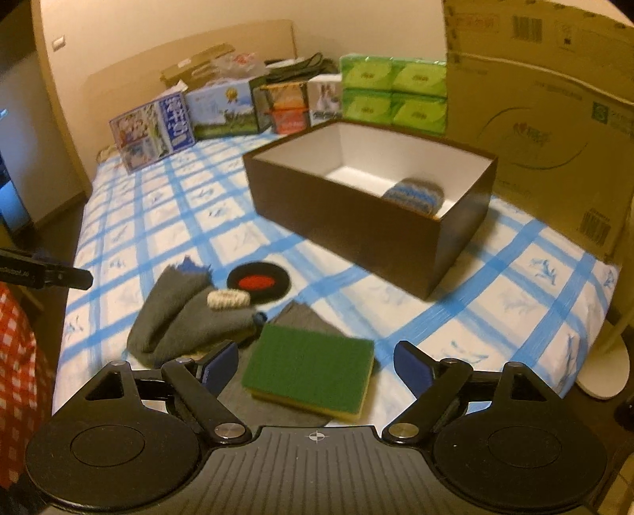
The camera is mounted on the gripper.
The spot at pixel x=291, y=275 vs the spot at pixel x=335, y=329: is the first one nearer the camera? Answer yes or no. -> No
distance camera the spot at pixel x=268, y=80
In mm, please. No need to be exact. Tell me briefly. -> 1231 mm, roughly.
Determine the distance from the spot at pixel x=335, y=329 to the spot at pixel x=159, y=58. In mm, please. No need to be exact. Tell me briefly. -> Just about 1795 mm.
For this photo, is the spot at pixel x=391, y=294 or the spot at pixel x=159, y=58 closer to the camera? Tell me briefly. -> the spot at pixel x=391, y=294
Estimate depth: the spot at pixel x=125, y=108. In mm, please. No need to be exact. Tell me briefly. -> 1238 mm or so.
The spot at pixel x=268, y=80 and the spot at pixel x=334, y=252: distance in mm? No need to be exact. Tell me briefly. -> Close to 1258 mm.
Range to the spot at pixel x=334, y=252 in mm? No need to be exact. Tell me briefly. -> The depth is 425 mm.
